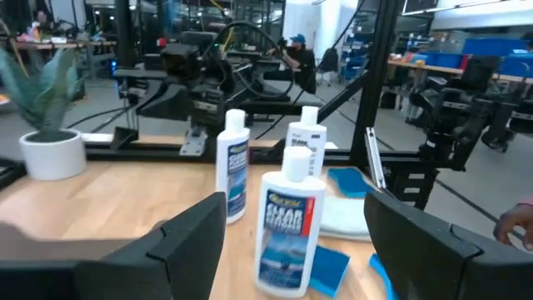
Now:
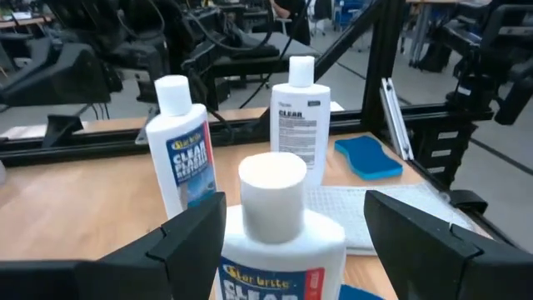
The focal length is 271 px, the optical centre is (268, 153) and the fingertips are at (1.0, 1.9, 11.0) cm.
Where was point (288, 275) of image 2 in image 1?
[299, 199]
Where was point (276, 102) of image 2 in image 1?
[291, 133]
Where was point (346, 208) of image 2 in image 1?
[332, 210]
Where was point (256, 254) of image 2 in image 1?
[287, 187]
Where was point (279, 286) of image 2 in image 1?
[294, 204]
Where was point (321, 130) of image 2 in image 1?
[318, 155]
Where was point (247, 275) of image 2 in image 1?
[281, 199]
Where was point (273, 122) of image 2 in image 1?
[287, 146]
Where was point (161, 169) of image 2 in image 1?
[221, 163]
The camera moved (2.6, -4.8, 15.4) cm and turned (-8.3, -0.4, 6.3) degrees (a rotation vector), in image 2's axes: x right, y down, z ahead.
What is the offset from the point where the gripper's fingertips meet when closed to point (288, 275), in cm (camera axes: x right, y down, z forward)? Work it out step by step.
Match in image 1: (299, 199)
Lens distortion: small
Corrected for the turn = (299, 199) rotated by (8.3, 0.4, -6.3) degrees = (303, 156)
Parallax in y = 156 - 275 = -119 px
Pixels from centre = 156 - 153 = 3 px
Depth = (focal length * move down - pixels from centre * move ahead) / parallax = (271 * (-4.8) - 3 * 15.4) / (-119) = (-1300.8 - 46.2) / (-119) = -1347 / (-119) = 11.3 cm
Right of the camera = (x - centre x) * depth / focal length = (288 - 268) * 11.3 / 271 = 0.8 cm
Down from the camera = (y - centre y) * depth / focal length = (275 - 153) * 11.3 / 271 = 5.1 cm
Offset = (right, down, depth) - fingertips = (0.8, 5.1, 11.3) - (1.0, 1.9, 11.0) = (-0.2, 3.2, 0.3) cm
Between the fingers? no
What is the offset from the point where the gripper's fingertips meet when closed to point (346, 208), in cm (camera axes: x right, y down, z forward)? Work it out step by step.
Match in image 1: (332, 210)
Lens distortion: small
Corrected for the turn = (332, 210) rotated by (8.3, 0.4, -6.3) degrees = (336, 163)
Parallax in y = 163 - 208 = -45 px
Pixels from centre = 163 - 153 = 10 px
Depth = (focal length * move down - pixels from centre * move ahead) / parallax = (271 * (-4.8) - 10 * 15.4) / (-45) = (-1300.8 - 154) / (-45) = -1454.8 / (-45) = 32.3 cm
Right of the camera = (x - centre x) * depth / focal length = (346 - 268) * 32.3 / 271 = 9.3 cm
Down from the camera = (y - centre y) * depth / focal length = (208 - 153) * 32.3 / 271 = 6.6 cm
Offset = (right, down, depth) - fingertips = (9.3, 6.6, 32.3) - (1.0, 1.9, 11.0) = (8.3, 4.7, 21.3) cm
Between the fingers? no
